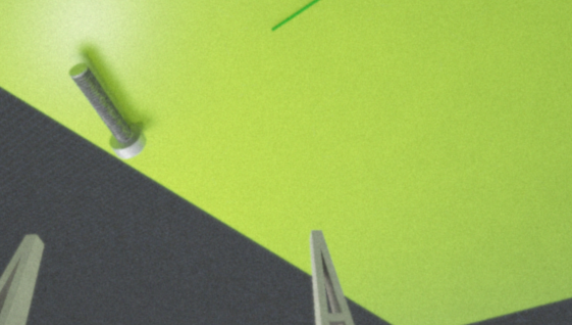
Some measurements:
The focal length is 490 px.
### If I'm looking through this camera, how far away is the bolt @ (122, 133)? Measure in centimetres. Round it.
It's 53 cm away.

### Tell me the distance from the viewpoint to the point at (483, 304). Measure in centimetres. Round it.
It's roughly 104 cm from the lens.

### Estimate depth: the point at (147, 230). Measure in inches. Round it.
Estimated at 98 in.

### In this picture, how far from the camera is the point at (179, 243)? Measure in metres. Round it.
Approximately 2.61 m.

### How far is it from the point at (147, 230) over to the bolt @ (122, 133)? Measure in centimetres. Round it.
The distance is about 206 cm.

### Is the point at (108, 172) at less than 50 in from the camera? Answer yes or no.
no

